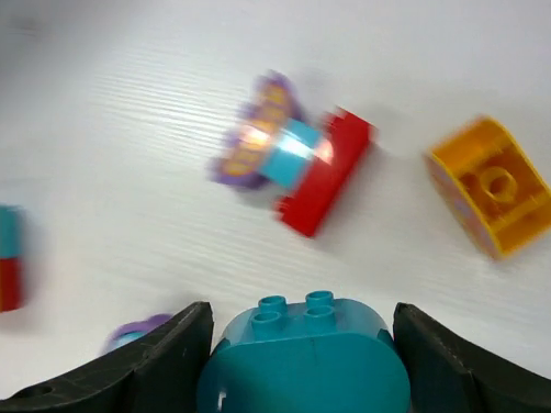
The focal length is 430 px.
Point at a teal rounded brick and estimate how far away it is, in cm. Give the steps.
Location: (303, 400)
Edge pixels: (198, 382), (403, 365)
Size in the image = √((403 - 198)² + (382 - 365)²) = 206 px
Real size ≈ 5.4 cm
Depth = focal length · real size / size in the image = 430 · 5.4 / 206 = 11.3 cm
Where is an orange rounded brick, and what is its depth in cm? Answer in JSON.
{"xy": [492, 187], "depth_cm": 19.5}
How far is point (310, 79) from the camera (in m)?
0.243
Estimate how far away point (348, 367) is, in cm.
11.2
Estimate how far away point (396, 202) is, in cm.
23.6
